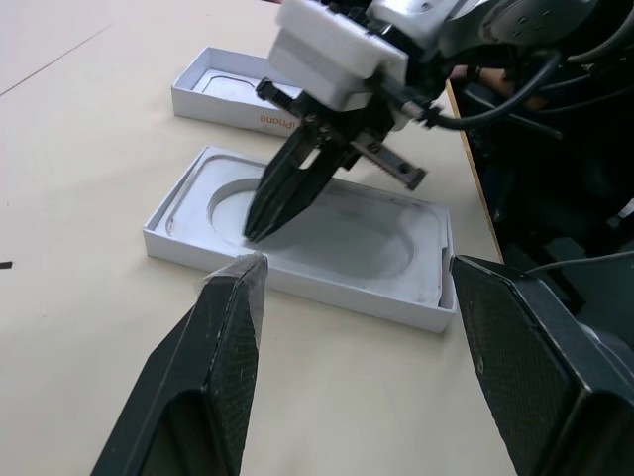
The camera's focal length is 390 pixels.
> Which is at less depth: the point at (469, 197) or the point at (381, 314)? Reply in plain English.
The point at (381, 314) sits closer.
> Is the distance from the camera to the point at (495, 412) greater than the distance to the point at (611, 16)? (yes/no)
no
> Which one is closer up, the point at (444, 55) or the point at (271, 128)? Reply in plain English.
Should be the point at (444, 55).
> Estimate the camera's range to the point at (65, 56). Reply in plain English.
About 357 mm.
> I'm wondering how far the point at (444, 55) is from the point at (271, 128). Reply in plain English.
Straight line: 156 mm.
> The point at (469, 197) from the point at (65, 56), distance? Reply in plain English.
384 mm
